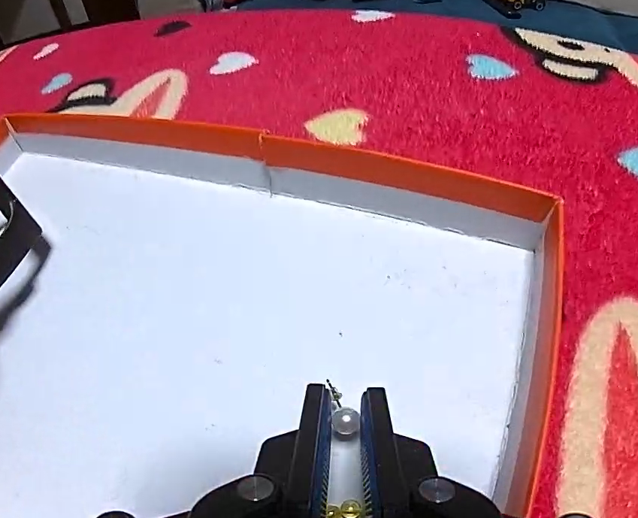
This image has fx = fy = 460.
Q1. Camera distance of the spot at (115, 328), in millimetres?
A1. 166

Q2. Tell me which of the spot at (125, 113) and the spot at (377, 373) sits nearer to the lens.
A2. spot at (377, 373)

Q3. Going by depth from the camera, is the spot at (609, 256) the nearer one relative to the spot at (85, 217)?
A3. yes

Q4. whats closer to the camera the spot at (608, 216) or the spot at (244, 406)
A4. spot at (244, 406)

